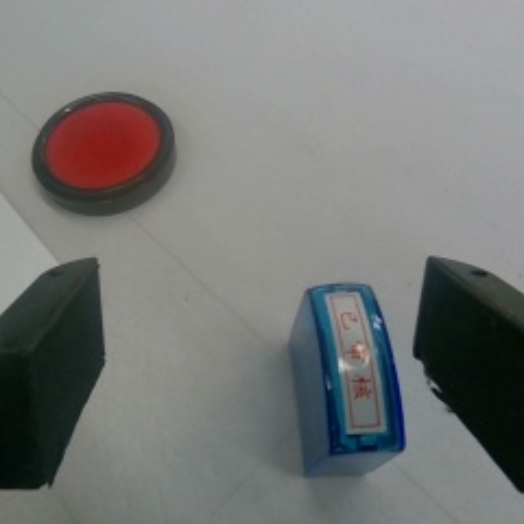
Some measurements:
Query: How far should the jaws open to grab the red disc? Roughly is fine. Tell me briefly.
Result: Around 0.05m, I'd say.
